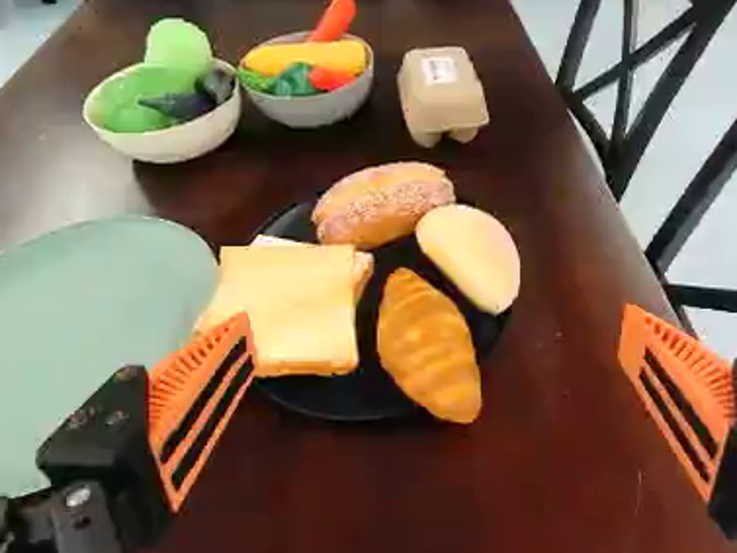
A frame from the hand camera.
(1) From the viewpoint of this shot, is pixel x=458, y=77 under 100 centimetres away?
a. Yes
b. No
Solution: a. Yes
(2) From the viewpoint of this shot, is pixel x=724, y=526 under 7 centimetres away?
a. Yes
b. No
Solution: b. No
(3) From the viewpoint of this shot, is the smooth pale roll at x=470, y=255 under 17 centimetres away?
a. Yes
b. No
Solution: b. No
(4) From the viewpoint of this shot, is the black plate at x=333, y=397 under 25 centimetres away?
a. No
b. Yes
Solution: a. No
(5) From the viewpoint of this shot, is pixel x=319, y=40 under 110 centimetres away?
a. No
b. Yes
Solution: b. Yes
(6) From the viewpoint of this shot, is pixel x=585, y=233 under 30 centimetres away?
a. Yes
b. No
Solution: b. No
